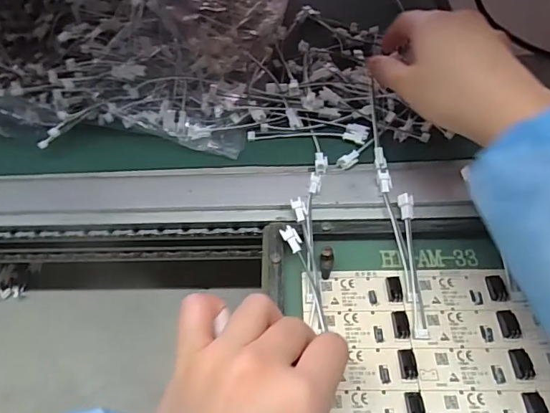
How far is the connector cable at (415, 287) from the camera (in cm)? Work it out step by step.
Opposite edges: (404, 192), (421, 339)
Real size ≈ 9.7 cm
Size in pixels = √((421 − 404)² + (339 − 192)²) = 148 px
Focal length ≈ 430 px
Distance from the camera = focal length × real size / size in pixels = 430 × 9.7 / 148 = 28.2 cm
